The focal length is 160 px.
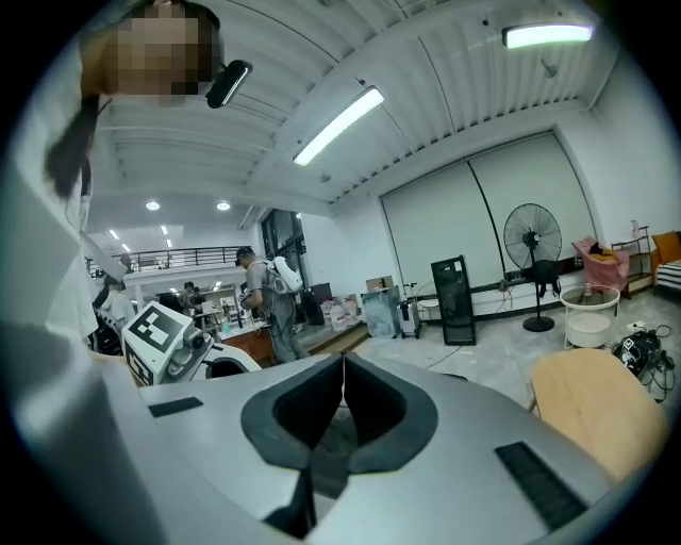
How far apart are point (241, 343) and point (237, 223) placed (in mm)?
7635

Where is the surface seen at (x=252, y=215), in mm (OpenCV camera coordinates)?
(-4208, -2710, 6495)

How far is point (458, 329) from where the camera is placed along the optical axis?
164.9cm

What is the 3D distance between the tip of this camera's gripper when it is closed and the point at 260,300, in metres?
1.551

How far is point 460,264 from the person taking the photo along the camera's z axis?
61.98 inches

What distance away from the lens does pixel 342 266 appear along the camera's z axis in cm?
376.0

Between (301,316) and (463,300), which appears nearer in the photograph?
(463,300)

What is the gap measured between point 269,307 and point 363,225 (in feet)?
8.220

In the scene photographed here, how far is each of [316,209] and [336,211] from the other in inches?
22.34

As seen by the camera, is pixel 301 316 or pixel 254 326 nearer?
pixel 254 326

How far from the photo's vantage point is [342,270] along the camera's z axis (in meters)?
3.773

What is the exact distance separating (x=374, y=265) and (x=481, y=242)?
6.520 feet

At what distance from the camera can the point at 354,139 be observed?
190.3 centimetres

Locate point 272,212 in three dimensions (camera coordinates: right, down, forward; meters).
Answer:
(-3.133, -2.728, 6.394)

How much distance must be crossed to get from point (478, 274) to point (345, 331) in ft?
8.319

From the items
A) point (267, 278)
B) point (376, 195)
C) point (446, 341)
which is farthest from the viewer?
point (376, 195)

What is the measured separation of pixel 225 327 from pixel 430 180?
3.956m

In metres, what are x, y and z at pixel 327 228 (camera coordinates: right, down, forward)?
(-0.438, -1.175, 3.947)

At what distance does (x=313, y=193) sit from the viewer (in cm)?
304.2

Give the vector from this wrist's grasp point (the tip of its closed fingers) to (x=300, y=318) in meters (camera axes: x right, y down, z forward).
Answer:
(-1.183, 1.149, 4.057)

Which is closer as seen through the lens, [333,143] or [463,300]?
[463,300]

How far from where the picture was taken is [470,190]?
6.721 feet

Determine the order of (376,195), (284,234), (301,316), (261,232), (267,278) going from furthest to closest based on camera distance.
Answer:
(261,232) → (284,234) → (301,316) → (376,195) → (267,278)

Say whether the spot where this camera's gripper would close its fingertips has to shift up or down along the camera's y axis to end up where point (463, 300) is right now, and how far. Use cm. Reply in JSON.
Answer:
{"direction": "down", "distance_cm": 24.9}

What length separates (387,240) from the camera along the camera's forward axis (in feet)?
9.728

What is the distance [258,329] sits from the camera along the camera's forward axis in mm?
1702

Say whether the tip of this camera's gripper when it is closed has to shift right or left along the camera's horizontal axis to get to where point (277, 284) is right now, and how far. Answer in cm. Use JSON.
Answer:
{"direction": "left", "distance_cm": 65.9}
